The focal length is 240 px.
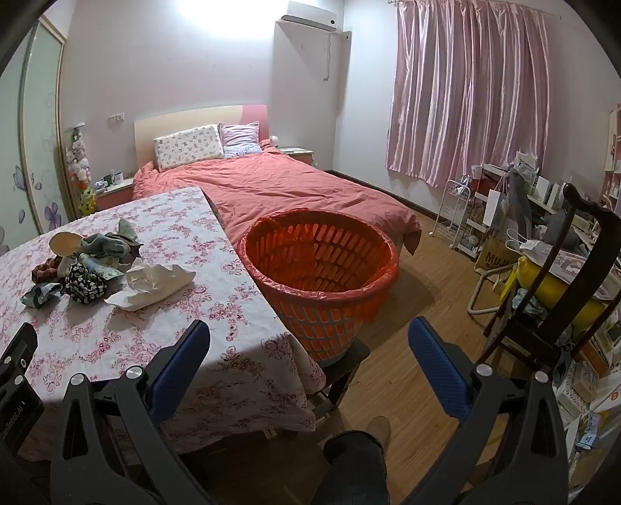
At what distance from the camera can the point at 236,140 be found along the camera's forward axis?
2180 mm

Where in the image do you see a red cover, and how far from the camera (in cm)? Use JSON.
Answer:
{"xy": [279, 190], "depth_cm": 137.3}

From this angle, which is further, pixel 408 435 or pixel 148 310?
pixel 408 435

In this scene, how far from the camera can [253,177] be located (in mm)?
1608

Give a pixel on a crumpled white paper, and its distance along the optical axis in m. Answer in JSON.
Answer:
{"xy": [149, 285], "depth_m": 0.241}

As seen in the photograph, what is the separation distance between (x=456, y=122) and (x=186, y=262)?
8.168ft

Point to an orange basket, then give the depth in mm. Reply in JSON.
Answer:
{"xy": [321, 272], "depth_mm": 571}

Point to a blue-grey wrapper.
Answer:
(40, 294)

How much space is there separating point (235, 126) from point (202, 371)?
100.47 inches

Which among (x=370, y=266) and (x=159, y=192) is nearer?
(x=370, y=266)

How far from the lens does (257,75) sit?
210.7cm

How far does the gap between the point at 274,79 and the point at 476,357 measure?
3.149m

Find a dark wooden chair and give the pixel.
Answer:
(563, 295)

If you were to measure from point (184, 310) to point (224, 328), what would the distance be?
59mm

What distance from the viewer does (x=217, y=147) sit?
205.0cm

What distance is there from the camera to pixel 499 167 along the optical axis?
1523mm

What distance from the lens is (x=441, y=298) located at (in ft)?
4.315

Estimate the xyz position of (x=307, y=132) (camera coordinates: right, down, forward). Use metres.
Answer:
(-0.042, -1.573, 2.863)

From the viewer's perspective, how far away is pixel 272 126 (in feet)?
8.377

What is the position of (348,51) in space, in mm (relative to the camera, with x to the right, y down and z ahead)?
(518, -2742, 2382)

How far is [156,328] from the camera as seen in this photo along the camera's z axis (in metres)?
0.219

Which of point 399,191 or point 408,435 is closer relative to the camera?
point 408,435
